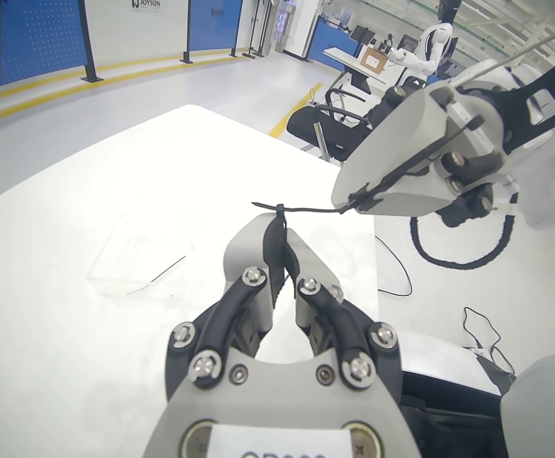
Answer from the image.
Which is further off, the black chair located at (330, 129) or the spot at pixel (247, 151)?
Of the black chair located at (330, 129) and the spot at pixel (247, 151), the camera is farther from the black chair located at (330, 129).
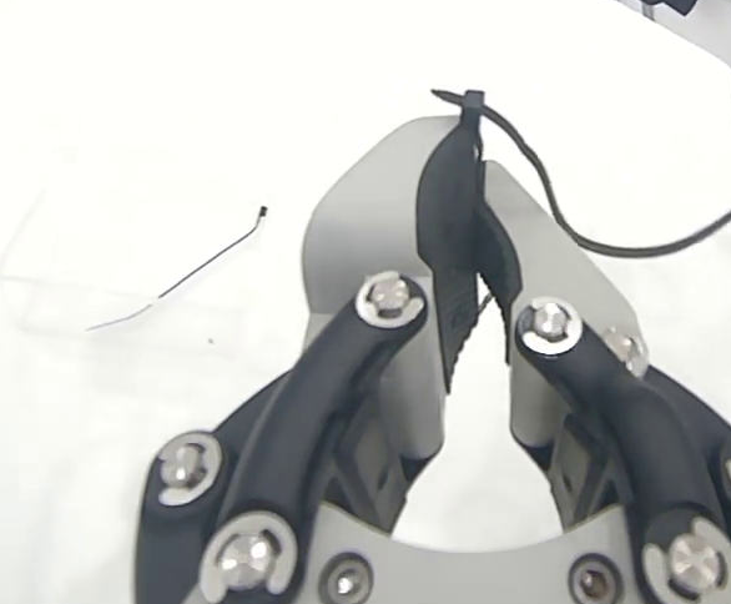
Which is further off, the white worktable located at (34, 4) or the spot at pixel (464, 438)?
Of the white worktable located at (34, 4) and the spot at pixel (464, 438), the camera is farther from the white worktable located at (34, 4).
